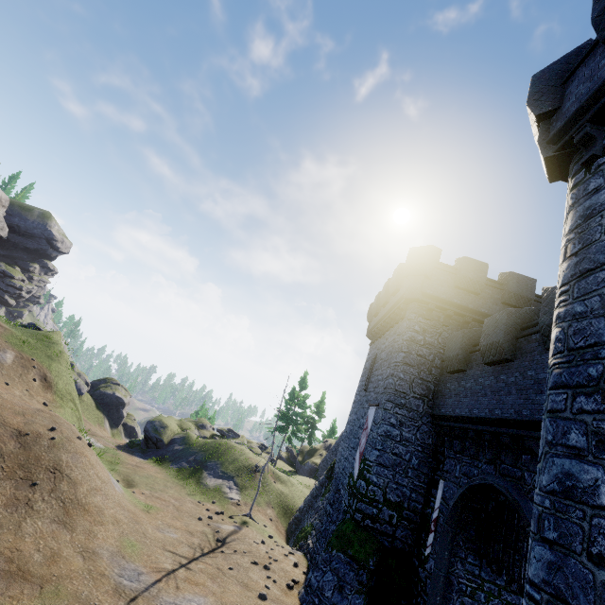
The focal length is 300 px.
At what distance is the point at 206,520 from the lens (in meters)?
16.7

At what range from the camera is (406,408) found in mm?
14906

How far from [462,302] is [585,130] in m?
10.9

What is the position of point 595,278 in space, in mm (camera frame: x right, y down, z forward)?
(5029, -414, 5199)

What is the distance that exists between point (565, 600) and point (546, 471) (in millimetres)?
1552

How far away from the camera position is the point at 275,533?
19.3 m

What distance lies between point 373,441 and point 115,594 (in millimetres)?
10811

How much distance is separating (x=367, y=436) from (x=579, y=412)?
40.9 ft

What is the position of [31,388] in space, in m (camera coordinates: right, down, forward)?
(-15.60, 4.93, 17.42)

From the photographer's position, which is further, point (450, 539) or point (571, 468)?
point (450, 539)

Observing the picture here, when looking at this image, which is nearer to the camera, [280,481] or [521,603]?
[521,603]

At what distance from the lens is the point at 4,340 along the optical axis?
62.5 feet

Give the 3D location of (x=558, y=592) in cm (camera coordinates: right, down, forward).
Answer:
(337, 382, 398)

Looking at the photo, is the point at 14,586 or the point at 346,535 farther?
the point at 346,535

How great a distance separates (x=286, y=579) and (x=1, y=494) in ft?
36.8

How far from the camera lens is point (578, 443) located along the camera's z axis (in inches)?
175

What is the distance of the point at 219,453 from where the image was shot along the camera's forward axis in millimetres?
25844

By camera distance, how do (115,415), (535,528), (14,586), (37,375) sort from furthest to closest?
(115,415)
(37,375)
(14,586)
(535,528)

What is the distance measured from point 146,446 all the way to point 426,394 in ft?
88.1

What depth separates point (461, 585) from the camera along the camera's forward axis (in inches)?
419

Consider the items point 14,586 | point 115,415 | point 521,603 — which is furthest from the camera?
point 115,415

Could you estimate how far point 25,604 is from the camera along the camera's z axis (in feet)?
24.2

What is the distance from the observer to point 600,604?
3484 mm
